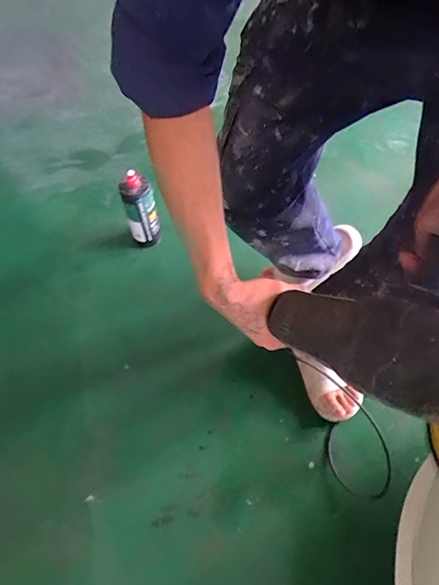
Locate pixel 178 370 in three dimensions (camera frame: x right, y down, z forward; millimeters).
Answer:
(-103, 194, 983)

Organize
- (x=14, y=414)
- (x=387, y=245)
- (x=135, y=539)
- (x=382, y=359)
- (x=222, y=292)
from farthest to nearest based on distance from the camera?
(x=14, y=414) → (x=135, y=539) → (x=387, y=245) → (x=222, y=292) → (x=382, y=359)

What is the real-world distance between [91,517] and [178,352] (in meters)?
0.399

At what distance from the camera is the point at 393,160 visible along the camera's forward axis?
1.325 meters

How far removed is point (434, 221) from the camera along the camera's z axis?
0.293 metres

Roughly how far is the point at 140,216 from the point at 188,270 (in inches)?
7.59

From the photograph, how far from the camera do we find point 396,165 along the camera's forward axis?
4.342 feet

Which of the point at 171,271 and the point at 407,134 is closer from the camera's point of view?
the point at 171,271

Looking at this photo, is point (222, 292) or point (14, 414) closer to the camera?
point (222, 292)

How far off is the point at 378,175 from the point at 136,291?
89.2 cm

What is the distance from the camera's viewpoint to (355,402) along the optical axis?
871 millimetres

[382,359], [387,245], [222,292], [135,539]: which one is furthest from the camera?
[135,539]

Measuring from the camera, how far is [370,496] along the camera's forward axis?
0.780 m

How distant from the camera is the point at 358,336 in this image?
29.7 centimetres

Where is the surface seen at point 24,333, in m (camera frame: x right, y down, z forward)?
(-0.508, 0.107, 1.032)

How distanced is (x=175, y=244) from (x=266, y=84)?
2.224ft

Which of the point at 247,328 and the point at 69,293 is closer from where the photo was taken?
the point at 247,328

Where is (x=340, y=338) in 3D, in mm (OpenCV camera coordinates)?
(97, 37, 318)

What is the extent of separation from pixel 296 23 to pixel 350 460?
78.4 cm

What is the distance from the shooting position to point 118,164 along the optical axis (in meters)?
1.325

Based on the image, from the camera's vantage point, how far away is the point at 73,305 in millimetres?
1021

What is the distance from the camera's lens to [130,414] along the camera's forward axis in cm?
92.7

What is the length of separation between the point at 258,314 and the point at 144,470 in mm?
560
